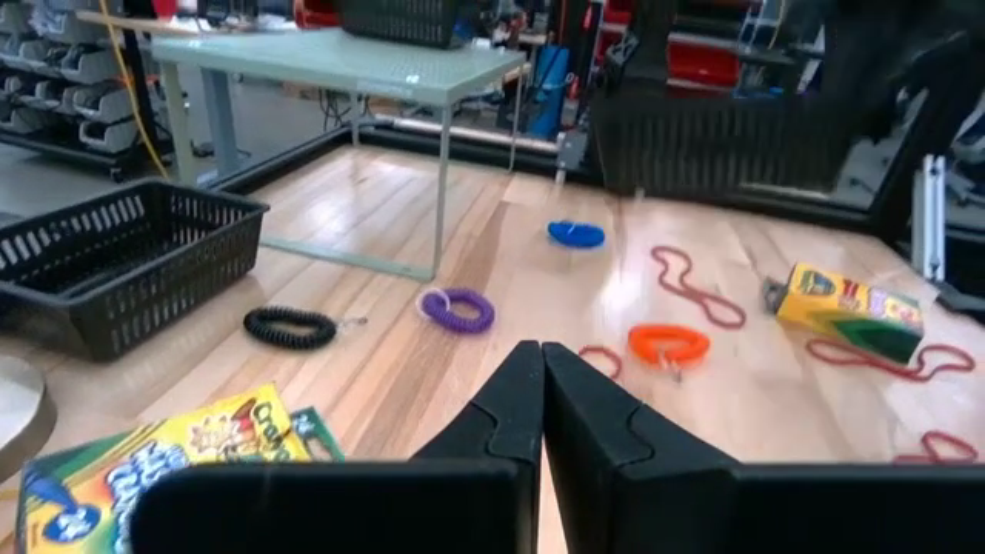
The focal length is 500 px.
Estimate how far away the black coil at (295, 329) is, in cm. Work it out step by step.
Physical span ≈ 6.1 cm
Opposite edges: (243, 320), (334, 336)
Apparent span = √((334 - 243)² + (336 - 320)²) = 92 px
Depth = focal length × physical span / apparent span = 500 × 6.1 / 92 = 33.2 cm
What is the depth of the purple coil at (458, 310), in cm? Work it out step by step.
Physical span ≈ 5.1 cm
Opposite edges: (424, 310), (493, 310)
Apparent span = 493 - 424 = 69 px
Depth = focal length × physical span / apparent span = 500 × 5.1 / 69 = 37.0 cm
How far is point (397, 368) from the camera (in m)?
0.32
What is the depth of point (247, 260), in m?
0.37
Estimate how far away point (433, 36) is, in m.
0.54
